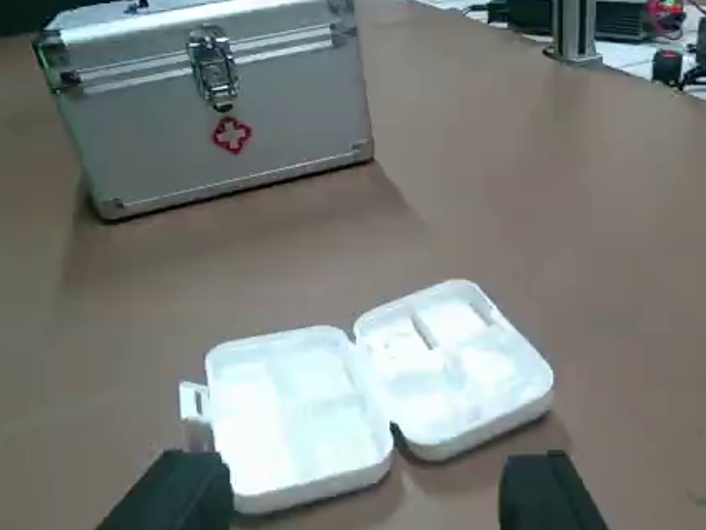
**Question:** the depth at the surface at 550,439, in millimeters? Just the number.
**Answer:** 287

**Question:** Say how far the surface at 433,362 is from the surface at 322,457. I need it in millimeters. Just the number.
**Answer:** 75

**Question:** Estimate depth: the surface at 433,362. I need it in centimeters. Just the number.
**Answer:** 31.9

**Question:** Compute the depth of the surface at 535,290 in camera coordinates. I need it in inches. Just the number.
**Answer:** 15.3

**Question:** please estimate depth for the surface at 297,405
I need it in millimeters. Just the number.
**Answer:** 313

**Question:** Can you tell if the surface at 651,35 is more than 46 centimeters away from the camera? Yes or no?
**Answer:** yes

